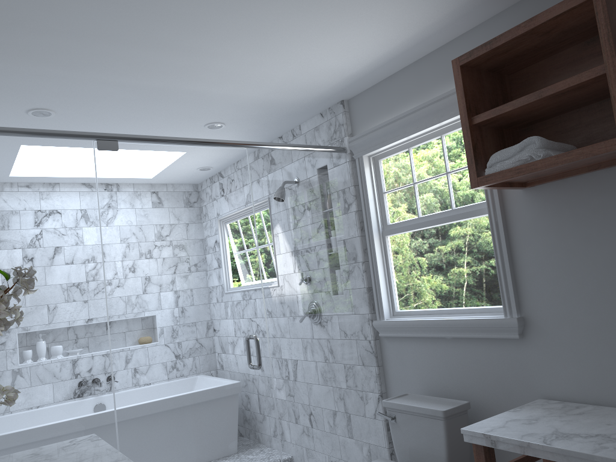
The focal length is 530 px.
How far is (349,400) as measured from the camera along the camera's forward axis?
18.5ft

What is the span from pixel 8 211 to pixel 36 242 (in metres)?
0.58

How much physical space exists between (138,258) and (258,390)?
236 cm

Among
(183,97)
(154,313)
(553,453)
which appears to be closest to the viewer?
(553,453)

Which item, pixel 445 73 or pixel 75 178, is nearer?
pixel 445 73

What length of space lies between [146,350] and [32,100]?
4.03 metres

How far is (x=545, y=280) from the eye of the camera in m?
2.36

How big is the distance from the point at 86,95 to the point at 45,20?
31.5 inches

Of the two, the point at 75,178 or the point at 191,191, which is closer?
the point at 75,178

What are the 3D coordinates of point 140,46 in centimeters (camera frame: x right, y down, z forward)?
(-75, -83, 240)

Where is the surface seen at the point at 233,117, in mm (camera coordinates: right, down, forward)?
(-489, -751, 3513)

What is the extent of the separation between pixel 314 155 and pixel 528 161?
18.0 ft

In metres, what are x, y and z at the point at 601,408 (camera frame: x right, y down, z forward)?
(1.17, 0.71, 2.13)

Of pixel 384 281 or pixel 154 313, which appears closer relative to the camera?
pixel 384 281

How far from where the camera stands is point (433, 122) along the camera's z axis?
9.25 ft

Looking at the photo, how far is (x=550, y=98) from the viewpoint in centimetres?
201

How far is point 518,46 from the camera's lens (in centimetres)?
214

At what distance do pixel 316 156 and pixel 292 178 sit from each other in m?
0.50

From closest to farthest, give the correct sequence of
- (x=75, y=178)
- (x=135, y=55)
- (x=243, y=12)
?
1. (x=243, y=12)
2. (x=135, y=55)
3. (x=75, y=178)

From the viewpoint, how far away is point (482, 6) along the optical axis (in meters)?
2.42

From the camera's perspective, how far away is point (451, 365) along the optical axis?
283 centimetres

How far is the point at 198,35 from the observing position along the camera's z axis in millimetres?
2373

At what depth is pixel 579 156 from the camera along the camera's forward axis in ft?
6.09
